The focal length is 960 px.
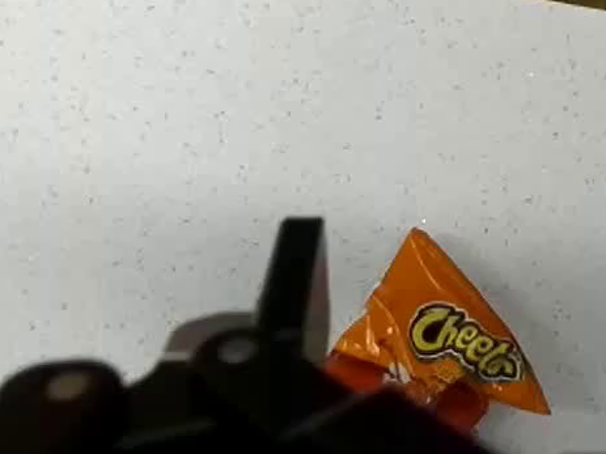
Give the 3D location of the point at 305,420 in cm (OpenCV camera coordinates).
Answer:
(0.0, 1.9, 9.9)

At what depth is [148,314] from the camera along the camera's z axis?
546 mm

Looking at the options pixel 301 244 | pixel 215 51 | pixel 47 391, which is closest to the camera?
pixel 47 391

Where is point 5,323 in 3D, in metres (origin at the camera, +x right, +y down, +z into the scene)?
(-0.159, 0.051, 0.545)

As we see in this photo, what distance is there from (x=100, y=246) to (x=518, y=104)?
9.56 inches

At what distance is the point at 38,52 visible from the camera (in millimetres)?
509

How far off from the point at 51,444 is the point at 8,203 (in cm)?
44.7

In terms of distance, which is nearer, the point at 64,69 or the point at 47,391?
the point at 47,391

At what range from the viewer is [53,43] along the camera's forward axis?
50.7cm

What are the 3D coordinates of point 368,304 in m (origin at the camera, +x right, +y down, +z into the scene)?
(0.037, 0.042, 0.531)

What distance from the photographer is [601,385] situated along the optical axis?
1.855 feet

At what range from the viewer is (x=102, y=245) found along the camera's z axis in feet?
1.758

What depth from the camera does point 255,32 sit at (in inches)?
20.00

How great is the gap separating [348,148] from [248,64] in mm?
71

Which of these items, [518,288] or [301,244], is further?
[518,288]

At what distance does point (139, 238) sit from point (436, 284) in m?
0.163

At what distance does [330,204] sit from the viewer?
1.749ft

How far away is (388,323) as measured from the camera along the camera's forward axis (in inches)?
20.67

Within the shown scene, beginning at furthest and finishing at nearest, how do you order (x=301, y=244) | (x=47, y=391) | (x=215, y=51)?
(x=215, y=51)
(x=301, y=244)
(x=47, y=391)

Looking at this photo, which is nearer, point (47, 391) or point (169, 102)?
point (47, 391)

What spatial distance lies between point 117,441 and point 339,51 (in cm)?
41.8

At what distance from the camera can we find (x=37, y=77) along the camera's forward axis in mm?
512

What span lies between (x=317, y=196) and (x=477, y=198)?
0.296 feet
